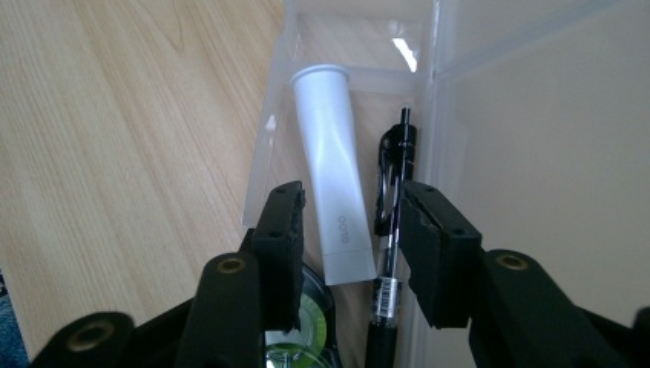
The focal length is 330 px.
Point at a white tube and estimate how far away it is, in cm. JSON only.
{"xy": [324, 108], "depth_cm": 13.7}
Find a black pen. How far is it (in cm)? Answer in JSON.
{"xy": [397, 140], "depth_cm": 14.9}
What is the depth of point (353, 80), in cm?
16.4
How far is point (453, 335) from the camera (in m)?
0.126
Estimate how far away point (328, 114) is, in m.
0.137
